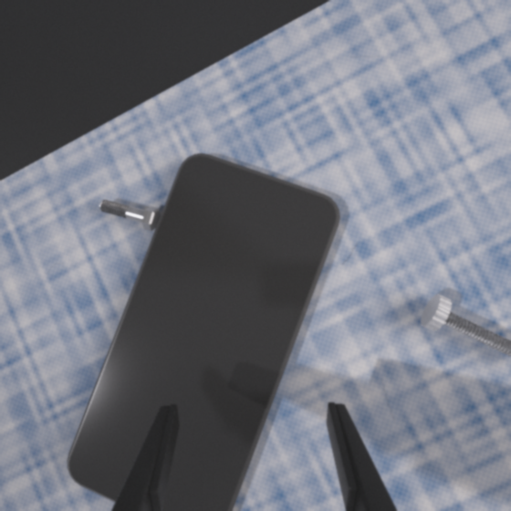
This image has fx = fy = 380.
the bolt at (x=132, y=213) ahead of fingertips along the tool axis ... 2.5 inches
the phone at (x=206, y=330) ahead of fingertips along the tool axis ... 1.4 inches
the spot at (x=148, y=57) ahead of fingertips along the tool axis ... 4.2 inches
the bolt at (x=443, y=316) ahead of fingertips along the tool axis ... 0.9 inches
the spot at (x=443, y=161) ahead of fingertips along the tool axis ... 2.6 inches
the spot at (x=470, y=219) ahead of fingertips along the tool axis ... 2.1 inches
